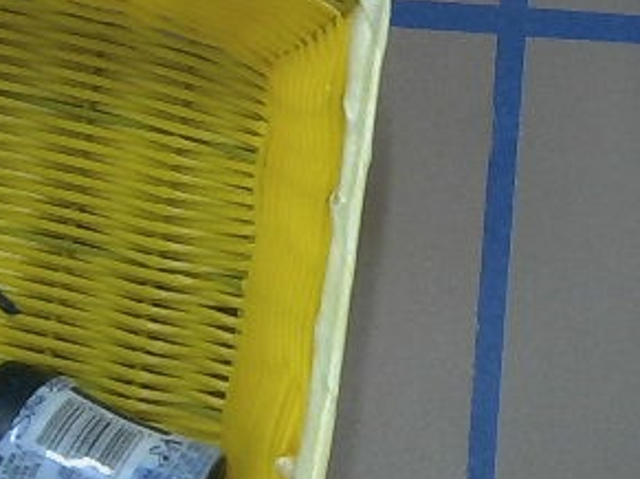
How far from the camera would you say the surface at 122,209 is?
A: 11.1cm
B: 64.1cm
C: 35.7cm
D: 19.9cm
C: 35.7cm
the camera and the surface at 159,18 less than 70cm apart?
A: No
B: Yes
B: Yes
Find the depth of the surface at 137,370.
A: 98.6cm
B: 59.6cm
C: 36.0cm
C: 36.0cm
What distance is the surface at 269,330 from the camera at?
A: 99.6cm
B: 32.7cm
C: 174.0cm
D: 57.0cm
B: 32.7cm
